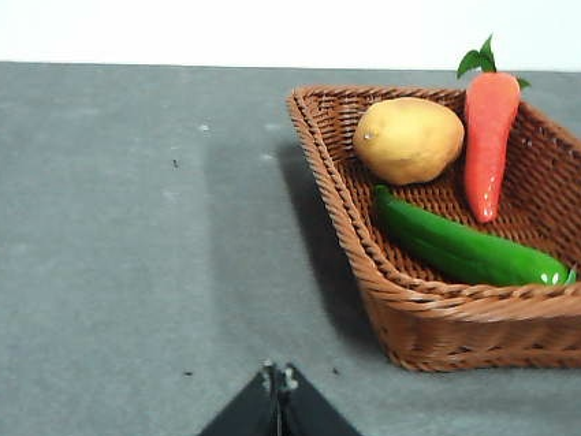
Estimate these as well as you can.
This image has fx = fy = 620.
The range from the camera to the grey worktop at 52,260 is 37 cm.
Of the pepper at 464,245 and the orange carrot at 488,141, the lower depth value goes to the pepper.
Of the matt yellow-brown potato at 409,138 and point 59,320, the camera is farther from the matt yellow-brown potato at 409,138.
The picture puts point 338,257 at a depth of 40 cm.
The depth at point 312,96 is 50 cm.
